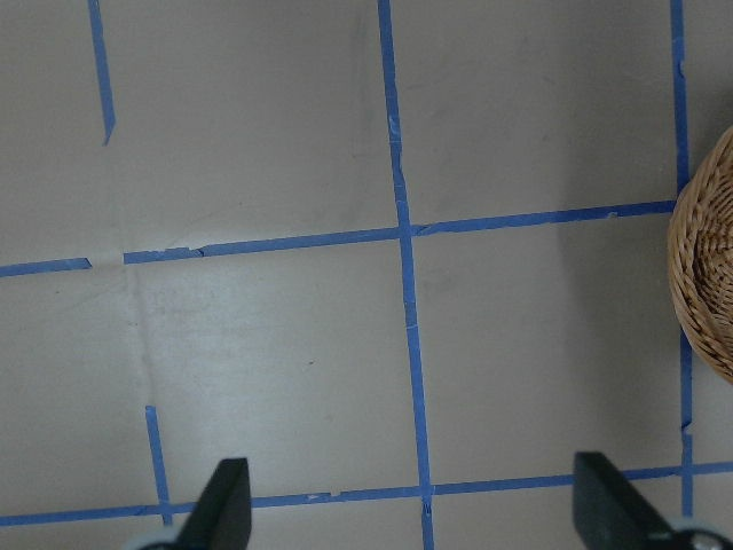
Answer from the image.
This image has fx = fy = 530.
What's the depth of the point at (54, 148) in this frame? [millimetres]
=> 462 millimetres from the camera.
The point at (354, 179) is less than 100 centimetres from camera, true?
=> yes
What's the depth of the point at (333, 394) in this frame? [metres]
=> Close to 0.483 metres.
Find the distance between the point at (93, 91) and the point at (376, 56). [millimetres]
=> Close to 243 millimetres.
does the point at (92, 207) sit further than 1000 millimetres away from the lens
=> no
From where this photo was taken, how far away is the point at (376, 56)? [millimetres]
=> The camera is 443 millimetres from the point at (376, 56).
